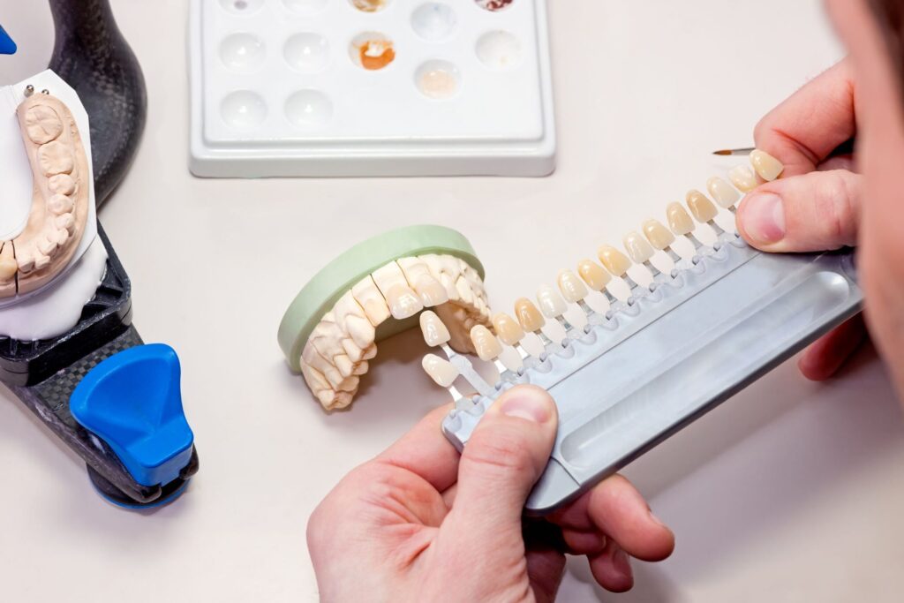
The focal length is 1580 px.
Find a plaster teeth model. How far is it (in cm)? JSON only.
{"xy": [382, 307], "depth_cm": 50.8}
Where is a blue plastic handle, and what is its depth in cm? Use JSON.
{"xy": [138, 410], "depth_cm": 50.0}
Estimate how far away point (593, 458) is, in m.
0.469
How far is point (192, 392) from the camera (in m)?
0.543
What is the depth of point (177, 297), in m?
0.557
